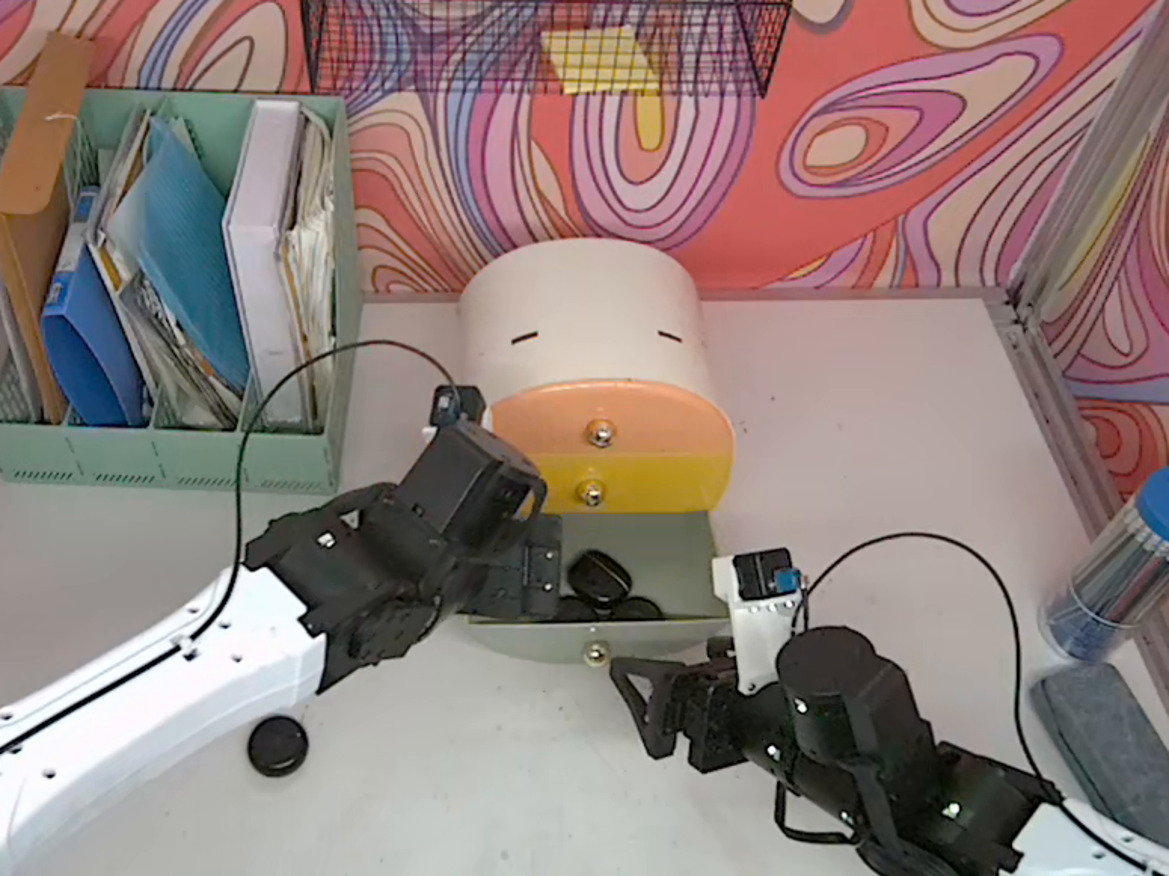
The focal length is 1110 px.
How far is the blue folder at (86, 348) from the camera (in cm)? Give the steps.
Real size: about 15.7 cm
Edge pixels: (58, 266), (113, 429)
Size in the image = sqrt((113 - 58)^2 + (429 - 266)^2) = 172 px
Distance from the camera = focal length * real size / size in the image = 1110 * 15.7 / 172 = 101.3 cm
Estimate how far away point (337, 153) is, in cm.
97.4
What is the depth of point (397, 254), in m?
1.225
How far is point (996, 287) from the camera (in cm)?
126.8
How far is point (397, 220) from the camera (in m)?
1.194
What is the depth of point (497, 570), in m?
0.718
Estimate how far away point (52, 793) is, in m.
0.439
